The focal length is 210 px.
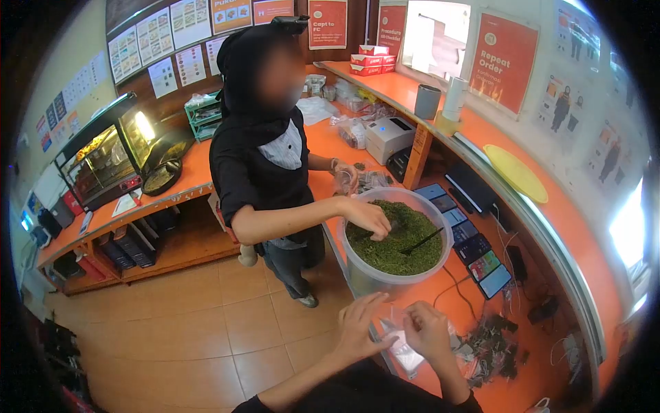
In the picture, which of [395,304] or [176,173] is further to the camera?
[176,173]

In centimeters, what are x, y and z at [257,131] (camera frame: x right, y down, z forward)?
(-19.2, -19.9, 51.3)

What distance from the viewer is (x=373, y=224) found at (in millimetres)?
408

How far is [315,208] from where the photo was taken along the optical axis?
0.417 meters

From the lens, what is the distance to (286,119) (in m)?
0.593

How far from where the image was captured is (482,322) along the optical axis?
43.5cm

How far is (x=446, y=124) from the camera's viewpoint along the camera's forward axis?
0.578 meters

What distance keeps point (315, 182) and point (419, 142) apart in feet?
1.470

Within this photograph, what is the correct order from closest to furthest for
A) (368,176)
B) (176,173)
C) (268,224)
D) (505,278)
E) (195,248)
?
(268,224)
(505,278)
(368,176)
(176,173)
(195,248)

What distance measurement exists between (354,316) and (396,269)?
12.7 cm

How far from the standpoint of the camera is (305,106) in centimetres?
137.3

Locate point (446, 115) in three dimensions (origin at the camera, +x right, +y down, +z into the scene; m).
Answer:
(0.380, -0.304, 0.573)

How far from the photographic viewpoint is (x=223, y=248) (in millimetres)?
1427

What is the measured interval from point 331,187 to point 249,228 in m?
0.476

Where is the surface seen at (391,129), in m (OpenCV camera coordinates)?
(0.279, -0.356, 0.897)

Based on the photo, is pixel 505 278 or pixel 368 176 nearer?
pixel 505 278

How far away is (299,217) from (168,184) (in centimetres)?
118.1

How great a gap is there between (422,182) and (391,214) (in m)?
0.420

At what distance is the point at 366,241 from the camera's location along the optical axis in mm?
461

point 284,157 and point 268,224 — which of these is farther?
point 284,157

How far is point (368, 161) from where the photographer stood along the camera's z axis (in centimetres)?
103.1

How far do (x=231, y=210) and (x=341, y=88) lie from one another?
1.403 meters

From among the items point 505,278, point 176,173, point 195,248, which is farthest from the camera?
point 195,248
